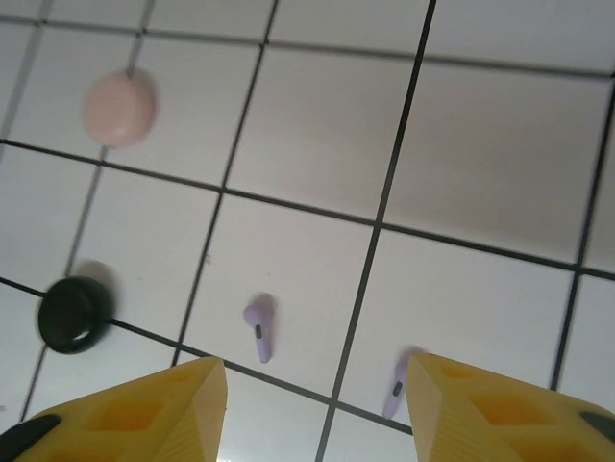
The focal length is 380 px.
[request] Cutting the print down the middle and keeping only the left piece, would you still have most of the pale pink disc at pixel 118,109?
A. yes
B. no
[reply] A
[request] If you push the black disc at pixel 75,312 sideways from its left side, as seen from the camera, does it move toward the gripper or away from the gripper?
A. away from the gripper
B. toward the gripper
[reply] B
